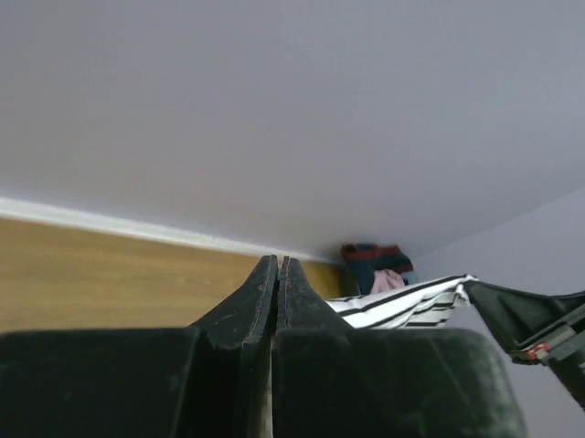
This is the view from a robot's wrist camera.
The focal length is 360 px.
Operator: Is the spot at column 176, row 312 or the spot at column 502, row 325 the nearer one?
Robot: The spot at column 502, row 325
Operator: Along the viewing direction, how far away is the spot at column 318, row 387 in inches?
Robot: Approximately 1.2 inches
Operator: The spot at column 130, row 154: less than 10 inches from camera? Reply YES or NO.
Robot: NO
